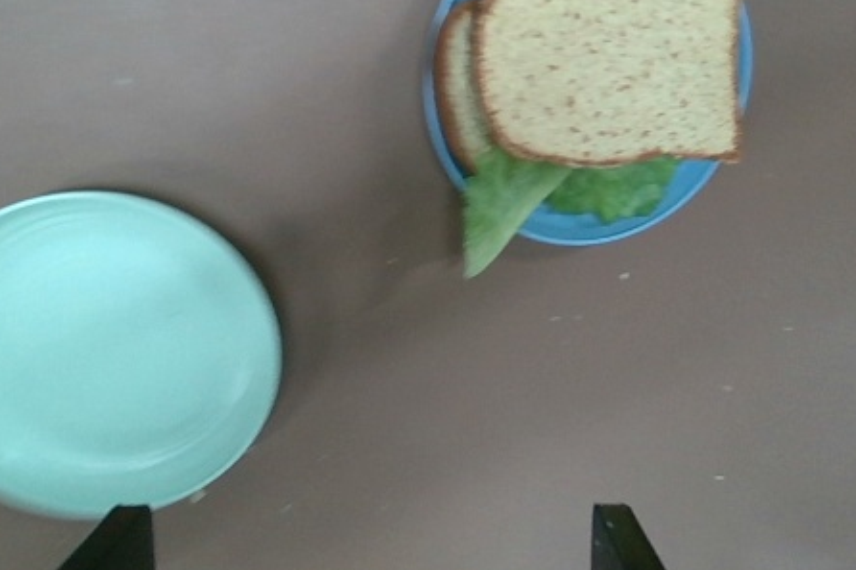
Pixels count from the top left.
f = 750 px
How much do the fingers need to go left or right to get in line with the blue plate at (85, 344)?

left by 187 mm

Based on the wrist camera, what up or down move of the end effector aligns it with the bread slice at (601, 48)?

up by 142 mm

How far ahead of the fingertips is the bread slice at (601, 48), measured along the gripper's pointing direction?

about 240 mm

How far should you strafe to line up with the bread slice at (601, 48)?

right by 104 mm

